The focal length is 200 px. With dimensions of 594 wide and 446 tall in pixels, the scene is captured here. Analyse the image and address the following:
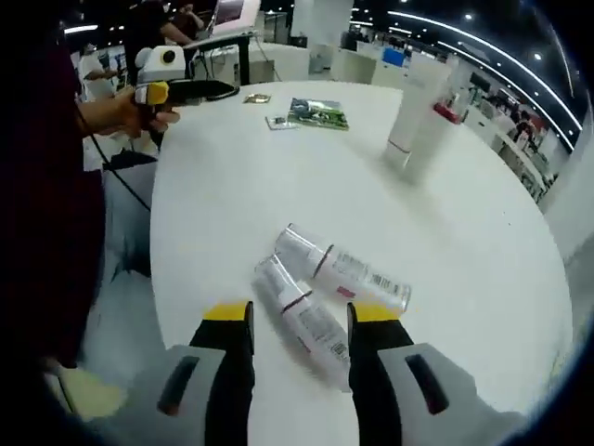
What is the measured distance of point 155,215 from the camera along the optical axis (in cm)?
18.8

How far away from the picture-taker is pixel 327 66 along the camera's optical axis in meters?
3.230

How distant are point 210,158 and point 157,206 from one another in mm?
105

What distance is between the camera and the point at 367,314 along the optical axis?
0.091 metres

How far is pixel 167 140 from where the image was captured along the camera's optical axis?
0.934ft

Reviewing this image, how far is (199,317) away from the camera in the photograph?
0.445ft

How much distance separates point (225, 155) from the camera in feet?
0.854

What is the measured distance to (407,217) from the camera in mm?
221

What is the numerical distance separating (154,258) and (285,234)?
5.49 inches

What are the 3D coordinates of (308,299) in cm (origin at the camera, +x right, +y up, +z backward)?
(0.5, -5.7, -12.8)

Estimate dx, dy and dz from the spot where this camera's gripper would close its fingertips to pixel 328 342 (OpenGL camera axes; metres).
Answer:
(0.007, -0.027, 0.018)

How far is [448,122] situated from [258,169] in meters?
0.256

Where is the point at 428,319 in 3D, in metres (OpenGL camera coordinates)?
(0.128, -0.102, -0.147)

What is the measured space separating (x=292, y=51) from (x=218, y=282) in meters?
2.136

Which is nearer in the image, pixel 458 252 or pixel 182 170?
pixel 458 252

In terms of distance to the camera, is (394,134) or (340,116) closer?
(394,134)

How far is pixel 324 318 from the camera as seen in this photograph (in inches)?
4.71

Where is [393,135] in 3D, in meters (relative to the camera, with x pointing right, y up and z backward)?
(0.142, 0.127, -0.260)

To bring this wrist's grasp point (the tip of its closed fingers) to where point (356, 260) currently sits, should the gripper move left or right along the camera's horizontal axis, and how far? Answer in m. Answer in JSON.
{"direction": "right", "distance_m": 0.033}

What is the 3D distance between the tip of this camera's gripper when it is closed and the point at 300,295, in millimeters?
12

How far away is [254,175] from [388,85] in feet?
9.622

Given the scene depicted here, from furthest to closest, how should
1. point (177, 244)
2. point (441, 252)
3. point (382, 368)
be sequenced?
point (441, 252) → point (177, 244) → point (382, 368)

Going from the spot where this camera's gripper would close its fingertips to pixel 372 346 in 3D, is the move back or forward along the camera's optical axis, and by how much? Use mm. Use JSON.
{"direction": "back", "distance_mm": 63}

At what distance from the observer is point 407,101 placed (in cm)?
21.5

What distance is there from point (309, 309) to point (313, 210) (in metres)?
0.114

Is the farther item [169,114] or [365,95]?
[365,95]

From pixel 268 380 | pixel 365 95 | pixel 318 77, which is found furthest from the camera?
pixel 318 77
